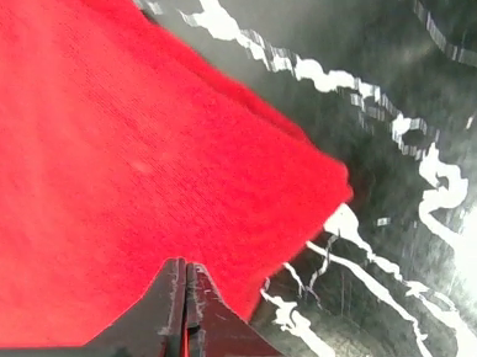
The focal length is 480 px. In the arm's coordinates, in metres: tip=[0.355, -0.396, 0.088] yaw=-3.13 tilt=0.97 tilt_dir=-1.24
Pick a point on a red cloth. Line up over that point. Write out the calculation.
Red cloth: at (89, 153)
Going straight down, the gripper lands at: (232, 270)
Offset right in the image ≈ -0.065 m
Offset up in the image ≈ 0.048 m
Image right, in the arm's axes = (cos(yaw), sin(yaw)) = (cos(-3.13), sin(-3.13)) = (-1.000, -0.012)
Image up, in the arm's axes = (-sin(yaw), cos(yaw)) = (0.012, -1.000)
Move = offset right × image right + offset up × image up = -0.065 × (-1.000, -0.012) + 0.048 × (0.012, -1.000) = (0.066, -0.047) m
Goal = tip + move = (0.355, -0.396) + (0.066, -0.047) = (0.421, -0.443) m
Length of the move = √(0.066² + (-0.047)²) = 0.081 m
Lined up already (within 0.02 m)? 0.081 ≥ 0.02, so no
